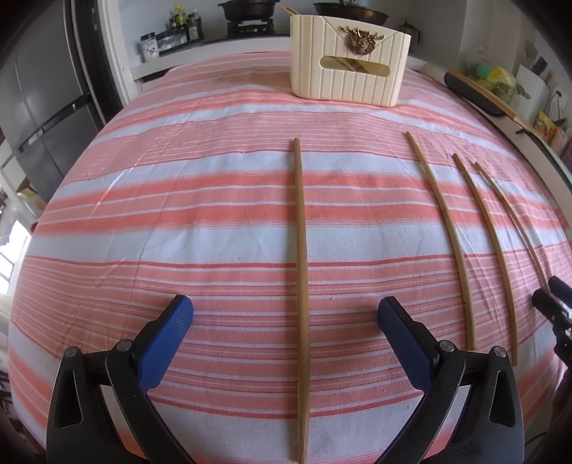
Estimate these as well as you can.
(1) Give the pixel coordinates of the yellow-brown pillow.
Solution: The camera can't see the yellow-brown pillow from here.
(2) Give a pixel on a striped cloth, and its distance along the optical axis in millimeters.
Solution: (143,214), 145 millimetres
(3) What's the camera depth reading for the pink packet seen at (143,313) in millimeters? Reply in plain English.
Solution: This photo doesn't show any pink packet.
(4) Please report the distance between the lens and the cream holder seen at (349,68). Report lengths in millimeters. Reply in plain English.
Solution: Approximately 217 millimetres.
(5) I want to know how far pixel (147,284) is from the camera. Report lengths in millimeters. Reply in plain English.
Solution: Pixel (147,284) sits about 114 millimetres away.
